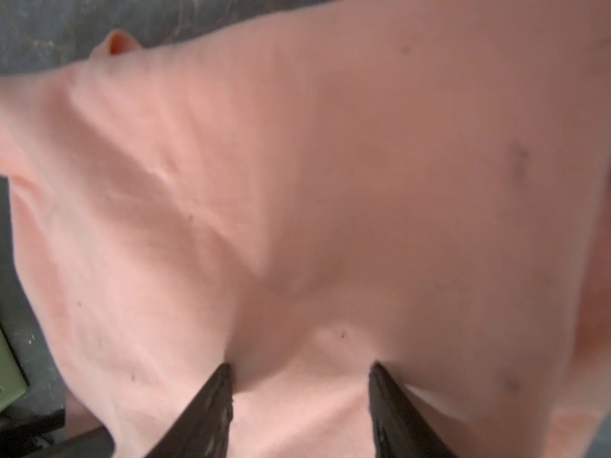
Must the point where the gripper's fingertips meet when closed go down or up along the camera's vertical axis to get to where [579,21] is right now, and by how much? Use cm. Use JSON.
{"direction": "up", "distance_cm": 9.9}

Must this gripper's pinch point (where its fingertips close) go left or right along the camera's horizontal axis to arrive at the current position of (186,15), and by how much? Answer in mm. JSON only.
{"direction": "left", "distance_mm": 45}

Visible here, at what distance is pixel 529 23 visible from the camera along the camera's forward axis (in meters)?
0.069

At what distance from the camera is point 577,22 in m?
0.065

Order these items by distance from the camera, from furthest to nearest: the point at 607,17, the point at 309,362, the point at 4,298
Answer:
the point at 4,298, the point at 309,362, the point at 607,17

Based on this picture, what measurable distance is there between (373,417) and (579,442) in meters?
0.061

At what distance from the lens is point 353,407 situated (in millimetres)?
99

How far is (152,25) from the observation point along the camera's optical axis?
0.364 ft

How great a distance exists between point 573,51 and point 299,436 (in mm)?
151

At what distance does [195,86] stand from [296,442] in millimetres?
138

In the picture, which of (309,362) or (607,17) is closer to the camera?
(607,17)

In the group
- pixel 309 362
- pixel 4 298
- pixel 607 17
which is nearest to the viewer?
pixel 607 17

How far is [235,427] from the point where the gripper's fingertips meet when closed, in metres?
0.049

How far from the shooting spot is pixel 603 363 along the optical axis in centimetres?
7.4

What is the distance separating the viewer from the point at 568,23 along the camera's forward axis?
0.217 feet

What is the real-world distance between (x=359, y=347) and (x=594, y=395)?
0.067 meters

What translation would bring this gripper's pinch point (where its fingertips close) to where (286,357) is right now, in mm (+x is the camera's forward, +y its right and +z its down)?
(8, -5, -3)

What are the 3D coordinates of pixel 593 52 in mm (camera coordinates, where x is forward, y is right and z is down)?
(65, 71, -41)

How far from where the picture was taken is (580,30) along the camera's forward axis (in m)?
0.065

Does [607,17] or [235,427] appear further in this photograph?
[235,427]

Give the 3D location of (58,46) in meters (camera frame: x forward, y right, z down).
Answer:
(0.151, -0.147, -0.103)

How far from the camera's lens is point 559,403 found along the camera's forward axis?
0.079m

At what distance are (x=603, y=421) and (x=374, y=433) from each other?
0.218 feet

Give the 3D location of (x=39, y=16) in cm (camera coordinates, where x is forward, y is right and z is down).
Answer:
(15.4, -16.3, -12.2)

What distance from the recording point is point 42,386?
27.4 centimetres

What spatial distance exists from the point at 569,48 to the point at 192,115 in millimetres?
106

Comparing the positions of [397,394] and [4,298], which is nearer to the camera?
[397,394]
